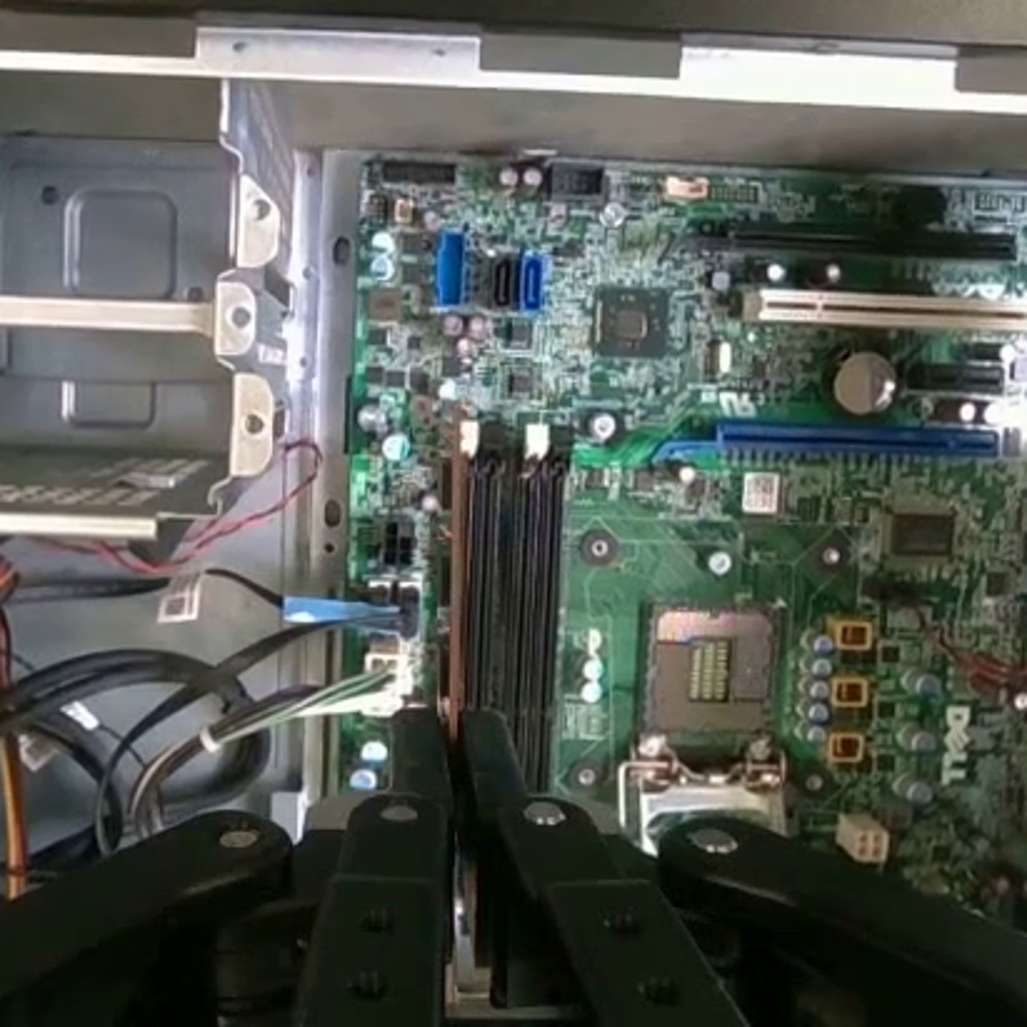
Does the width of the square processor socket near <708, 658> exceed 0.03 m? Write 1 for yes and 0 for no.
Answer: 1
